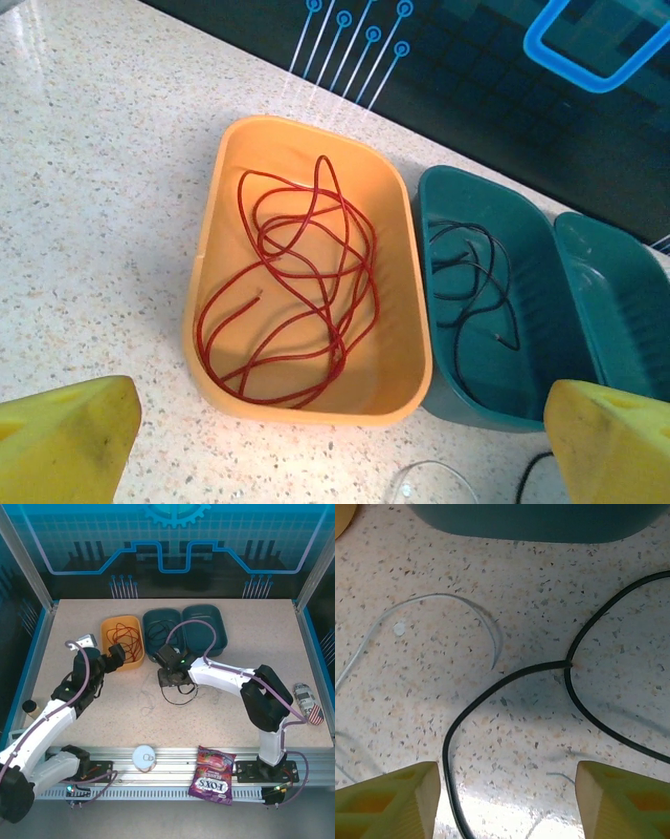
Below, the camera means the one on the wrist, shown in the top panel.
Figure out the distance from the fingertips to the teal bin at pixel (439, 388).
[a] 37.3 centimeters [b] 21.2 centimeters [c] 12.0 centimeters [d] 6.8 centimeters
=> [b] 21.2 centimeters
